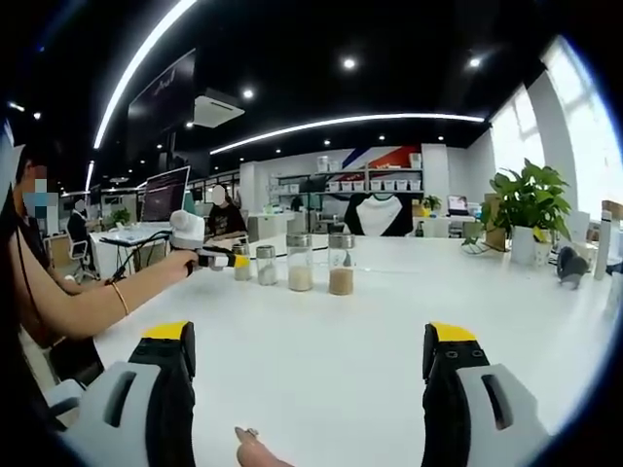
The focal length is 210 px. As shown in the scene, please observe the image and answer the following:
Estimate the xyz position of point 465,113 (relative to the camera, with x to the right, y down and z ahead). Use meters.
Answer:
(3.127, -2.396, 2.654)

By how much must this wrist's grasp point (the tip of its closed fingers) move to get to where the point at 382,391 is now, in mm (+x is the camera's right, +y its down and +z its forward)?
(64, 108, 27)

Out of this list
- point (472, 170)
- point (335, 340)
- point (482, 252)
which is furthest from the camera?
point (472, 170)

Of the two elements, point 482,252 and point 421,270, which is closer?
point 421,270

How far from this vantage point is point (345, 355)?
8.82 inches

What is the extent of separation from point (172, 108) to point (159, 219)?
46.1 cm

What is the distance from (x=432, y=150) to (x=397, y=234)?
4.51 meters

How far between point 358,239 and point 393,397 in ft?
3.04

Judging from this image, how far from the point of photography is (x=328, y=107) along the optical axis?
135.93 inches

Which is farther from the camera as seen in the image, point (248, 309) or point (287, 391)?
point (248, 309)

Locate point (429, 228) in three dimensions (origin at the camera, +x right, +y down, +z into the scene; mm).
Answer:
(1885, -82, 2813)

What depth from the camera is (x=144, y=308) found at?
0.30 m

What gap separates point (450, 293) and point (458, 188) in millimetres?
5160

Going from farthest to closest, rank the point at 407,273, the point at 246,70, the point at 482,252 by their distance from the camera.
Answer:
the point at 246,70
the point at 482,252
the point at 407,273

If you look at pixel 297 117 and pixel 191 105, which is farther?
pixel 297 117

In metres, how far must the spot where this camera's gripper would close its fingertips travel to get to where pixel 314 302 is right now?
0.27

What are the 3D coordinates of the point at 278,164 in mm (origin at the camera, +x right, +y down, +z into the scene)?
(-851, -1944, 5567)

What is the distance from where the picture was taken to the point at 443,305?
12.13 inches

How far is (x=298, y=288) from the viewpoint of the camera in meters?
0.43

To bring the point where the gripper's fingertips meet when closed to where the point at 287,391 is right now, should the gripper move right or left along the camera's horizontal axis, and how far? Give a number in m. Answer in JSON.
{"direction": "left", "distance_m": 0.033}

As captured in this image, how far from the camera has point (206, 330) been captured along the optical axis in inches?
10.67

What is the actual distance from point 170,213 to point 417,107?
427.1 cm

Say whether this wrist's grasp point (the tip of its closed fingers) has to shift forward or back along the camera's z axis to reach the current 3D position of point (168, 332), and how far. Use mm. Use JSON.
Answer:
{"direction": "back", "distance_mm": 46}

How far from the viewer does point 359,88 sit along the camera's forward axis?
8.855ft

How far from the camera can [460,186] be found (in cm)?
398.0

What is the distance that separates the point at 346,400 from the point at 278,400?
67 mm

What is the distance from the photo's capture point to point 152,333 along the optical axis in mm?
76
